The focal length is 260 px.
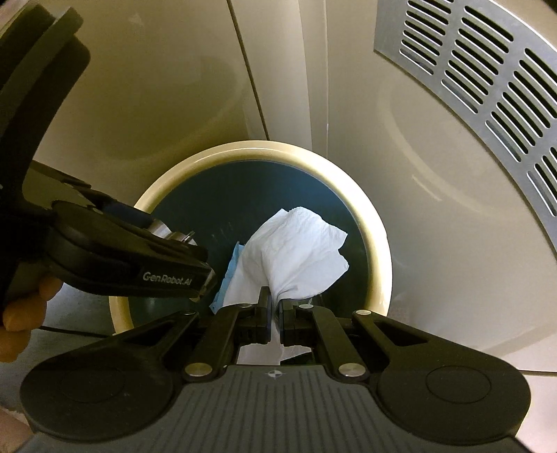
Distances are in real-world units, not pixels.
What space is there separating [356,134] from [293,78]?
0.320 ft

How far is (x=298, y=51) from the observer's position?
0.23 metres

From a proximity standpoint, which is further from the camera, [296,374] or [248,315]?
[248,315]

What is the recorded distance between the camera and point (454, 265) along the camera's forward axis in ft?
0.65

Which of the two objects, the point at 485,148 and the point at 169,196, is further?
the point at 169,196

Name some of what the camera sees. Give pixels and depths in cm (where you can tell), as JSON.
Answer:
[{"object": "grey slotted vent grille", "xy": [488, 86]}, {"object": "white paper napkin", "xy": [296, 250], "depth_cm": 15.0}]

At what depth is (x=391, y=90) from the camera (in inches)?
6.58

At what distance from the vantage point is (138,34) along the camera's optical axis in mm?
139

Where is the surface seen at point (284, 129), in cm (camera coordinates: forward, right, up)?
(33.1, 1.0, 13.8)

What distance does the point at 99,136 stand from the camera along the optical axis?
0.20 metres

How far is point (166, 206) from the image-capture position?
279 millimetres

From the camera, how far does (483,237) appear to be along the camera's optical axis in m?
0.15

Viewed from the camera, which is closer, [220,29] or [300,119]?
[220,29]

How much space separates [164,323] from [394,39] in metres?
0.21

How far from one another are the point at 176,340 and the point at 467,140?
186 mm

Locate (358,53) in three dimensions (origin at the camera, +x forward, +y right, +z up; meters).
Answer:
(0.171, 0.068, 0.148)

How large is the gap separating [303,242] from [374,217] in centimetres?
10.7

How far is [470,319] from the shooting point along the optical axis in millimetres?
198
